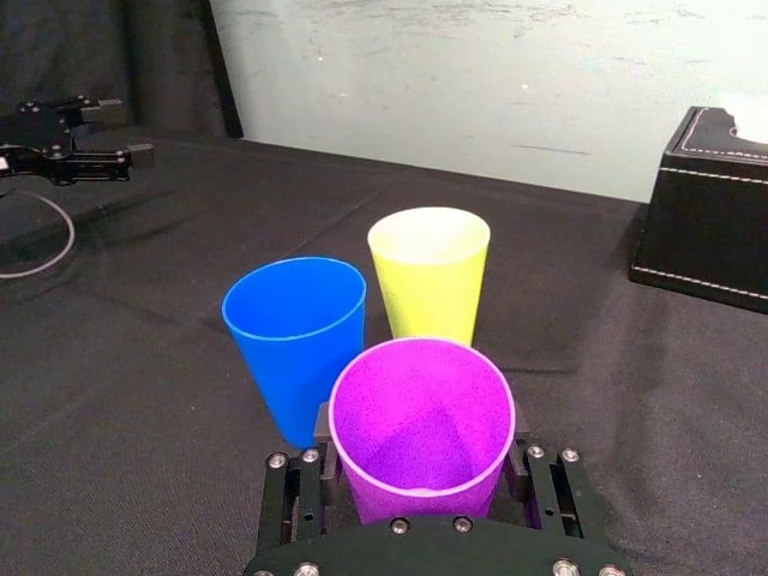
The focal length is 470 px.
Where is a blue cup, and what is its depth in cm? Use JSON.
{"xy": [297, 337], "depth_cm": 18.3}
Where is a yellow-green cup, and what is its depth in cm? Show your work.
Location: (427, 274)
Opposite edges: (374, 266), (483, 279)
Span in the image = sqrt((483 - 374)^2 + (279 - 266)^2) = 110 px
Actual span ≈ 5.6 cm
Depth = focal length * actual span / span in the image = 470 * 5.6 / 110 = 23.9 cm
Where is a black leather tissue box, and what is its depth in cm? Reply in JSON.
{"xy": [708, 210], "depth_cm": 29.0}
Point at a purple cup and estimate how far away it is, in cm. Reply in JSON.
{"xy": [420, 420], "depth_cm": 19.2}
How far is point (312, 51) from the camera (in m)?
0.882
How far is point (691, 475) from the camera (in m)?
0.213
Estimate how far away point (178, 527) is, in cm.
20.7
